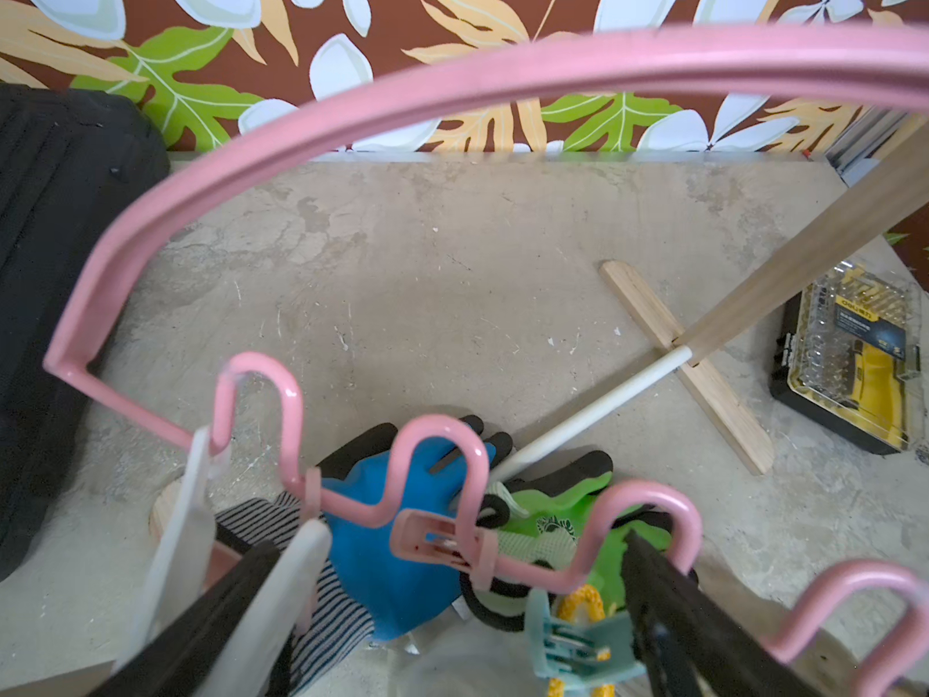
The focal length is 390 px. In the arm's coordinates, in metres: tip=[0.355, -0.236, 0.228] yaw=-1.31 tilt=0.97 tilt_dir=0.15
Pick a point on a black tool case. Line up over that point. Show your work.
Black tool case: at (28, 165)
Going straight down, the gripper lands at: (412, 566)
Gap right in the picture ≈ -0.307 m
Gap up in the picture ≈ 0.252 m
Picture right, in the arm's axes = (cos(yaw), sin(yaw)) = (cos(-1.31), sin(-1.31)) = (0.258, -0.966)
Picture up, in the arm's axes = (-sin(yaw), cos(yaw)) = (0.966, 0.258)
Move = gap right · picture right + gap up · picture up = -0.307 · (0.258, -0.966) + 0.252 · (0.966, 0.258) = (0.164, 0.362) m
New position = tip + move = (0.355, -0.236) + (0.164, 0.362) = (0.519, 0.126) m
Distance to move = √(0.164² + 0.362²) = 0.397 m
Lined up before the move (within 0.02 m)? 0.397 ≥ 0.02, so no
